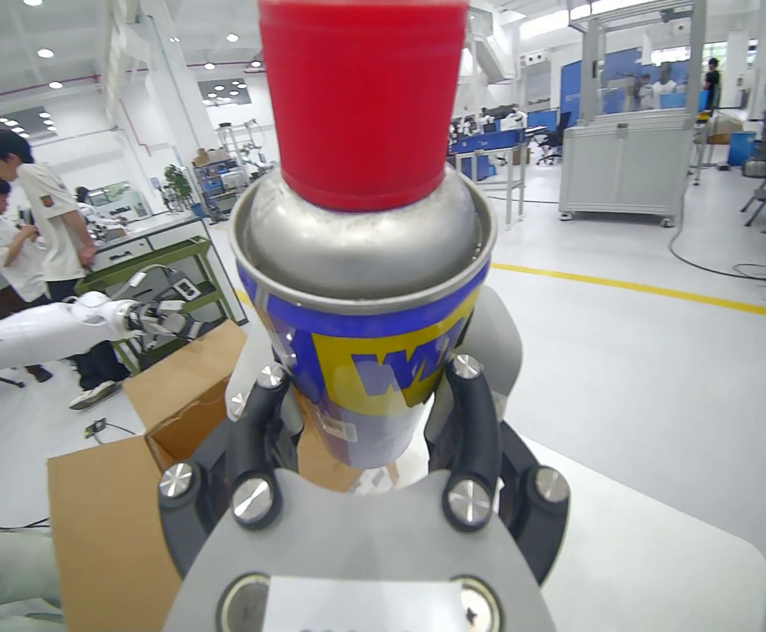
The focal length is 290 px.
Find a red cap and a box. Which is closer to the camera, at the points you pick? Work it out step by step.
Red cap: pixel (362, 78), depth ≈ 4.3 cm
Box: pixel (118, 576), depth ≈ 23.3 cm
Depths: 4.3 < 23.3
Closer to the camera: red cap
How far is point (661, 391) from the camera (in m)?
1.091
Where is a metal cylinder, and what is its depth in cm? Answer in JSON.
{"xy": [362, 303], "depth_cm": 5.6}
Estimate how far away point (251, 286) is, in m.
0.064
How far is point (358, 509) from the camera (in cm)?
5.7
